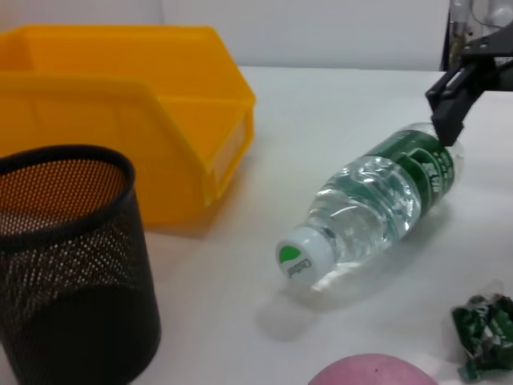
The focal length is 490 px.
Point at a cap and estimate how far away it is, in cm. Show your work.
Position in the image: (305, 256)
Edges: (284, 273), (326, 239)
Apparent size = √((326 - 284)² + (273 - 239)²) = 54 px
Real size ≈ 3.2 cm
Distance from the camera = focal length × real size / apparent size = 490 × 3.2 / 54 = 29.0 cm
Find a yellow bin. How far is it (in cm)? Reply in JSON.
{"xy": [81, 94], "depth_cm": 31.8}
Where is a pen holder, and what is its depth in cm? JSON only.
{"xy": [81, 322], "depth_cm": 22.4}
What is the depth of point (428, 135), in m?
0.35
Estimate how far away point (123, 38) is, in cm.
42.8
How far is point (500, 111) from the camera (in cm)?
53.7
